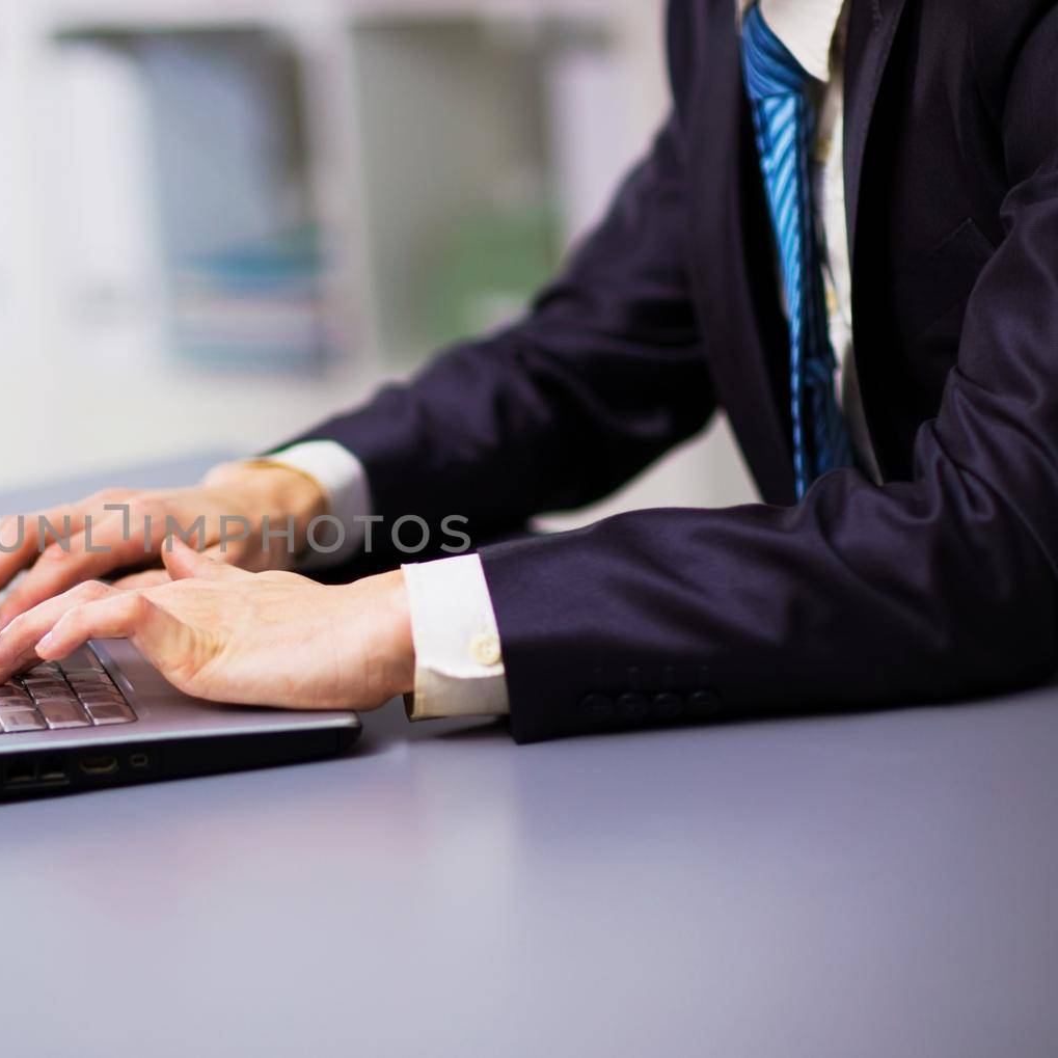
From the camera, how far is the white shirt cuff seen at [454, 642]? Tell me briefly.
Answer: The white shirt cuff seen at [454, 642] sits about 0.98 m away.
